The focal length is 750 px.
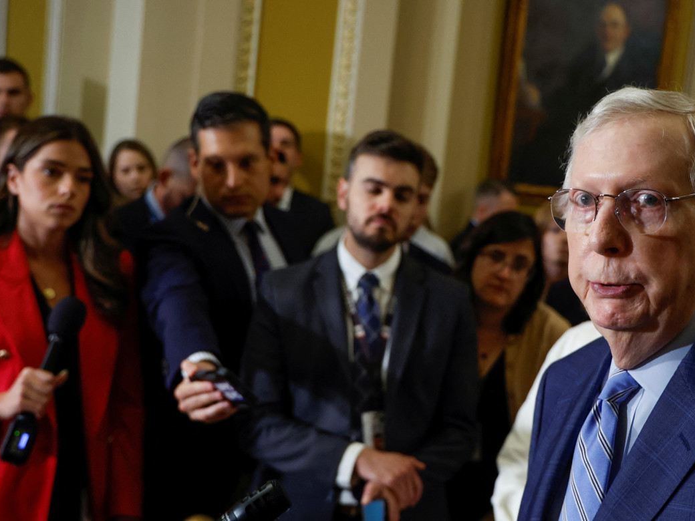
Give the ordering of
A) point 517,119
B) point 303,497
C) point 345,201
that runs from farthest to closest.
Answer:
1. point 517,119
2. point 345,201
3. point 303,497

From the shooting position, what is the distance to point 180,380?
233 centimetres

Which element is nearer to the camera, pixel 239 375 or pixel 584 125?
pixel 584 125

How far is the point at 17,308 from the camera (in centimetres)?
224

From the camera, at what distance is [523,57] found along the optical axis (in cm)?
687

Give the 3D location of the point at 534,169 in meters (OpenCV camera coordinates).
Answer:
(1.77, -0.87, 7.04)

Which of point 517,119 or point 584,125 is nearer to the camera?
point 584,125

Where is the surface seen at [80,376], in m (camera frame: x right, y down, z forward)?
(-0.83, 0.36, 2.34)

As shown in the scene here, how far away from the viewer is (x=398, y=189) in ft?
8.72

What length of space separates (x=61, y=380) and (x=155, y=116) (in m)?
3.36

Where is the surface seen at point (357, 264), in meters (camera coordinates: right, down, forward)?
(0.04, 0.01, 2.56)

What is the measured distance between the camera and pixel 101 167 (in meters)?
2.57

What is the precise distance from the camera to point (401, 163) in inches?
105

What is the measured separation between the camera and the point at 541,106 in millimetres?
6992

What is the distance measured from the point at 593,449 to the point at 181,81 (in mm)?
4487

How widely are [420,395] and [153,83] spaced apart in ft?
11.6

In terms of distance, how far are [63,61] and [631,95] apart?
470 cm

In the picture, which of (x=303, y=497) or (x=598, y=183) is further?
(x=303, y=497)

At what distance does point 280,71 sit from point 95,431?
12.4 feet

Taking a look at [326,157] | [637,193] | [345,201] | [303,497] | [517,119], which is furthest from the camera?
[517,119]

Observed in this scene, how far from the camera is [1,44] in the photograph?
5006 millimetres

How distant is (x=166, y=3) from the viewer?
5135mm

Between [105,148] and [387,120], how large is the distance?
2.15 m
